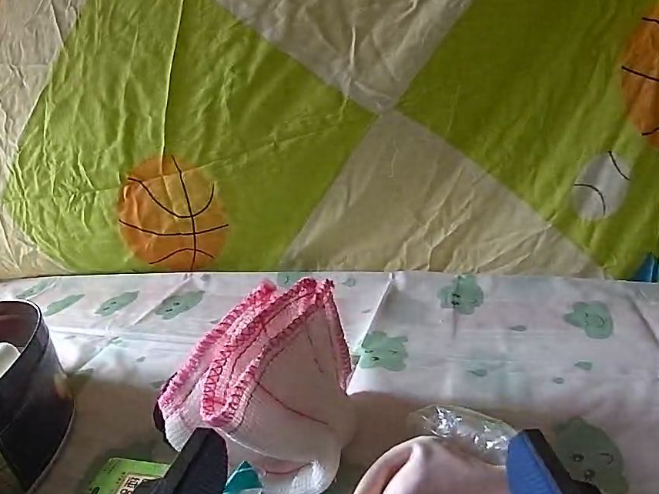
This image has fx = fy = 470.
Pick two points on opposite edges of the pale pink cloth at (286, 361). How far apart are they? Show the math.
Real span ≈ 10.3 cm
Edge pixels: (234, 461), (328, 281)
Span in pixels = √((328 - 234)² + (461 - 281)²) = 203 px
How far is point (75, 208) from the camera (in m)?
0.51
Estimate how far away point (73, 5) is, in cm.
38.2
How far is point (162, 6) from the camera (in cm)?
37.7
